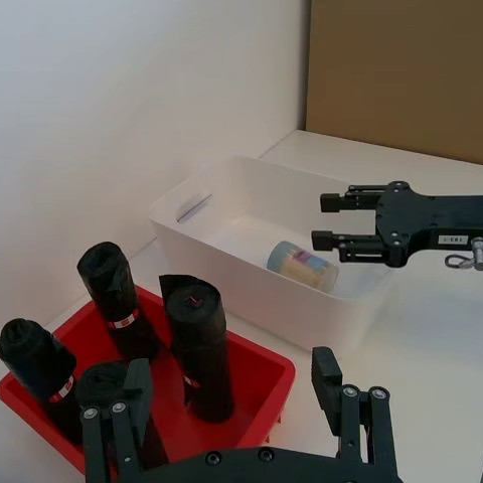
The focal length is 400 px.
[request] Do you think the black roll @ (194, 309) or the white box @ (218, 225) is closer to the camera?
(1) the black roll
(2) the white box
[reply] (1)
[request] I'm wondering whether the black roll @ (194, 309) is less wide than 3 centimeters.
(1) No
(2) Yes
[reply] (1)
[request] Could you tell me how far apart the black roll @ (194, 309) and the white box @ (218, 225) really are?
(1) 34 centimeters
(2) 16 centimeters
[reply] (1)
